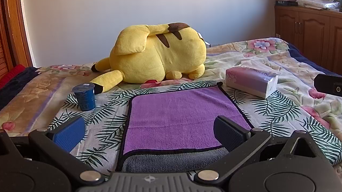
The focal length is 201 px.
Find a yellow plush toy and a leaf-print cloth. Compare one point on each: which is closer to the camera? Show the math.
Yellow plush toy: pixel (157, 56), depth: about 75.2 cm
Leaf-print cloth: pixel (106, 121), depth: about 49.7 cm
Comparison: 49.7 < 75.2
Closer: leaf-print cloth
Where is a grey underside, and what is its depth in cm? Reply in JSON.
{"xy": [171, 161], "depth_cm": 31.7}
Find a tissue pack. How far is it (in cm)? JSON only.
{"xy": [252, 81], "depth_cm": 52.8}
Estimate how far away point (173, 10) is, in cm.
170.9
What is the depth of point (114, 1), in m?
1.668
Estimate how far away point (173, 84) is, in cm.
71.9
